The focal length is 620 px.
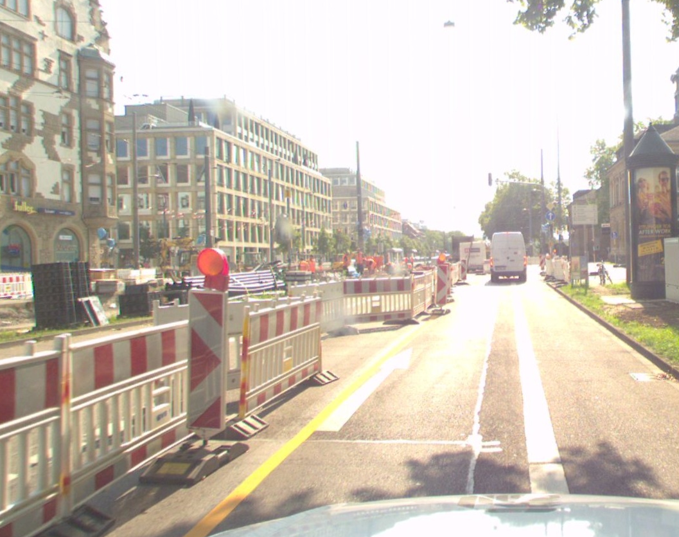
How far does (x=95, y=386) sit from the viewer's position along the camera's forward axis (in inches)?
163

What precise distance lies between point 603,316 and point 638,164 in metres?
6.81

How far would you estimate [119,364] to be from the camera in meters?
4.58

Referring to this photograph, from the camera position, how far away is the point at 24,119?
43.1 metres

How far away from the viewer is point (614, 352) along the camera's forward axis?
8.92m

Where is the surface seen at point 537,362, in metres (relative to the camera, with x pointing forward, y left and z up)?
(8.46, -2.84, -1.33)

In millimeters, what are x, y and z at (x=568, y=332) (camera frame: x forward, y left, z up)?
(11546, -4510, -1247)

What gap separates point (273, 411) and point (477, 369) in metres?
3.85

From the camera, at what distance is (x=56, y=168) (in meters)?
45.3

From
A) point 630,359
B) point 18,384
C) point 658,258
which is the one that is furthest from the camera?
point 658,258

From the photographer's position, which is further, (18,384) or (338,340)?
(338,340)

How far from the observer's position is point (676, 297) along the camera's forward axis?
14281 millimetres

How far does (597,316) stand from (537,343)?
3.98 meters

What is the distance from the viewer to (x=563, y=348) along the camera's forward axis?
9.49m

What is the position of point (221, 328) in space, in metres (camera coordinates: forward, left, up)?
(5.09, 0.80, -0.45)

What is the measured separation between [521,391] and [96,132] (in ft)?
150

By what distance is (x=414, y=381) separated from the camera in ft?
24.9

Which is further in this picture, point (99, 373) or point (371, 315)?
point (371, 315)

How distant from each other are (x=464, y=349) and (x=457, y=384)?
8.91 feet

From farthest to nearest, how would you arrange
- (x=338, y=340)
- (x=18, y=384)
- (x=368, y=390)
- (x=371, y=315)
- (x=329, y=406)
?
1. (x=371, y=315)
2. (x=338, y=340)
3. (x=368, y=390)
4. (x=329, y=406)
5. (x=18, y=384)

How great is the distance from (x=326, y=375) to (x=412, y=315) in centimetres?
657

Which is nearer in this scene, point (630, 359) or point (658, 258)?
point (630, 359)

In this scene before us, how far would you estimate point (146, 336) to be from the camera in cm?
488
